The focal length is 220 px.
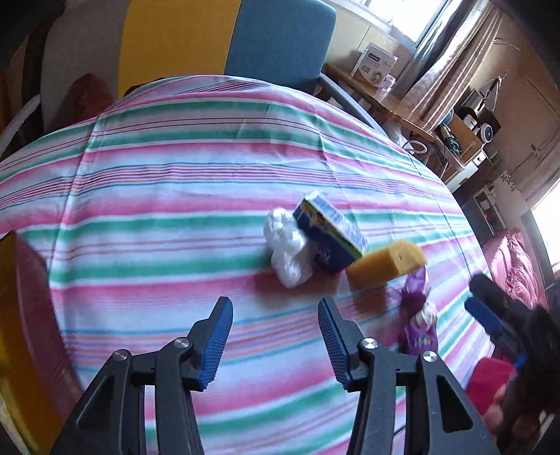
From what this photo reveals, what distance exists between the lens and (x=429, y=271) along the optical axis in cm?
27.8

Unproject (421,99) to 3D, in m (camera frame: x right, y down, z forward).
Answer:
(0.966, -0.952, 0.933)

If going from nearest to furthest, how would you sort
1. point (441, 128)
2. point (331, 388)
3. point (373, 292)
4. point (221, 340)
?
point (221, 340) → point (331, 388) → point (373, 292) → point (441, 128)

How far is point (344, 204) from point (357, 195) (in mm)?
37

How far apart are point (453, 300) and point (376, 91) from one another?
101.6 cm

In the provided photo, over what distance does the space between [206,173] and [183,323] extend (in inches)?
6.36

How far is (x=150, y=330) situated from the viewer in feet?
0.445

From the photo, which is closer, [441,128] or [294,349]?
[294,349]

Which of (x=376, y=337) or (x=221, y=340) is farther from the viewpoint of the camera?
(x=376, y=337)

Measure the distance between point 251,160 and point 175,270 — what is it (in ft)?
0.543

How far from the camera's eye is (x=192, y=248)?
181 millimetres

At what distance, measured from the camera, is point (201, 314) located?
157 millimetres

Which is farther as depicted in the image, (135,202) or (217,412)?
(135,202)

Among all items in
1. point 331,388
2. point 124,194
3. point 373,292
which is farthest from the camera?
point 373,292

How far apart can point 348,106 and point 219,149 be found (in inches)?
22.08

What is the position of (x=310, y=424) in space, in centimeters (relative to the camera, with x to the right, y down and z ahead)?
(3.0, 15.4, 13.3)

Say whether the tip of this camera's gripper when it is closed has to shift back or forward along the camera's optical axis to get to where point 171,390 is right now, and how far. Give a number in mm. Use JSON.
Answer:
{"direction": "back", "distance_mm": 85}

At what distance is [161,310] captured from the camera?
0.147m

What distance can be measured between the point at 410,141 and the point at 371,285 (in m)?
0.889

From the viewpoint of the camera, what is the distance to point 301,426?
0.131m

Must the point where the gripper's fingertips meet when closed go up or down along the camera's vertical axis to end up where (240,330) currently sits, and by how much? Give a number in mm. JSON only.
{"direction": "down", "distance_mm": 35}

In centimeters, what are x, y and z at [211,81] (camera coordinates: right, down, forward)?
(-10.2, -26.1, 26.3)

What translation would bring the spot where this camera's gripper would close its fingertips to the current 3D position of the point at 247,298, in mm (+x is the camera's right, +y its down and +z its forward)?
(-23, 12, 46)

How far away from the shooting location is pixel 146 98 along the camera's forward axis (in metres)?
0.229

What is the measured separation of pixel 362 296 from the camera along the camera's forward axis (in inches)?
8.52

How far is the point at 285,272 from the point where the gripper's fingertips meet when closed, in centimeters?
4.5

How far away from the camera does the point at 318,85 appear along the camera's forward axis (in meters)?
0.685
